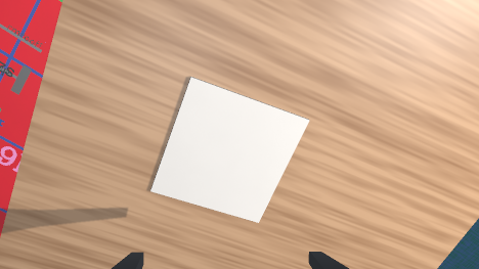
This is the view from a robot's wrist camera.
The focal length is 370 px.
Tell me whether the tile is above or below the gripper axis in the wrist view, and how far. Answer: Up 3.8 cm
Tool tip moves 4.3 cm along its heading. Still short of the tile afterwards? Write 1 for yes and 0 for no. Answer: 1
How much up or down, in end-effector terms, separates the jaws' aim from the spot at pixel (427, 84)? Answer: Up 7.8 cm
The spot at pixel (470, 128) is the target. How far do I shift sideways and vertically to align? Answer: Right 16.2 cm, then up 5.1 cm
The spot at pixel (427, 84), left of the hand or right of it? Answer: Right
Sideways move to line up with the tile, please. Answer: Right 0.5 cm
